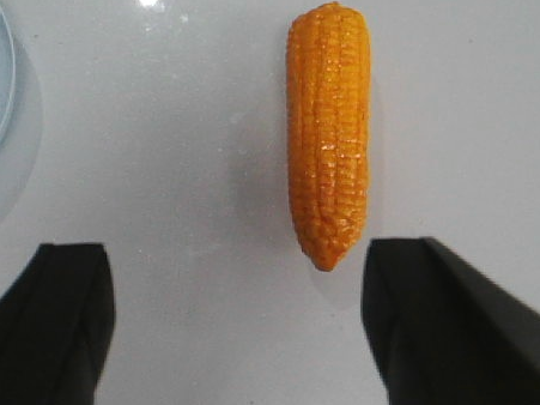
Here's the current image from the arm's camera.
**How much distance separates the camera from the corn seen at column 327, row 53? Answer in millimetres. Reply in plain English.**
The corn seen at column 327, row 53 is at a depth of 294 mm.

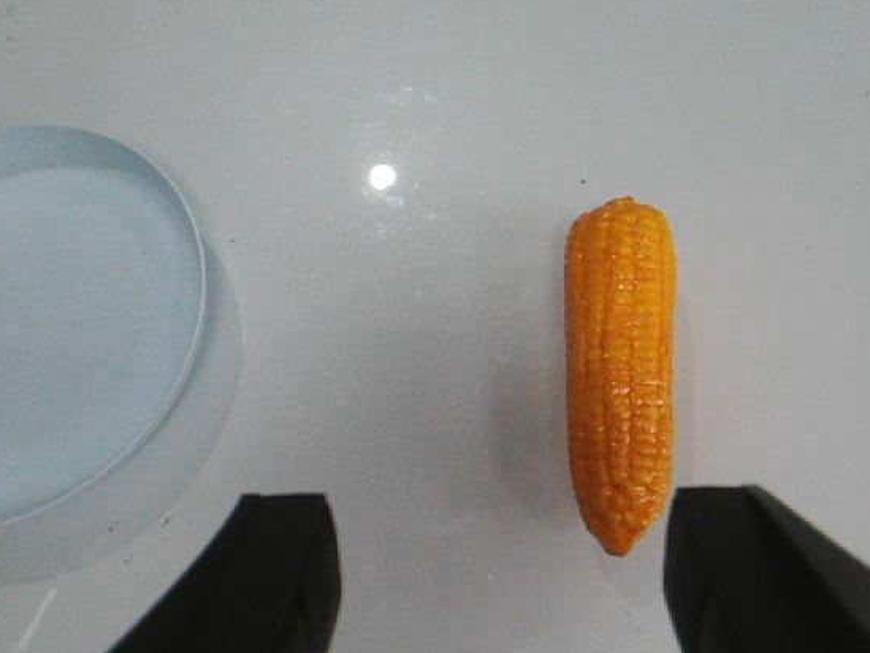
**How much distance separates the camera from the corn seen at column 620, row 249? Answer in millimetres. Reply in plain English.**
The corn seen at column 620, row 249 is at a depth of 296 mm.

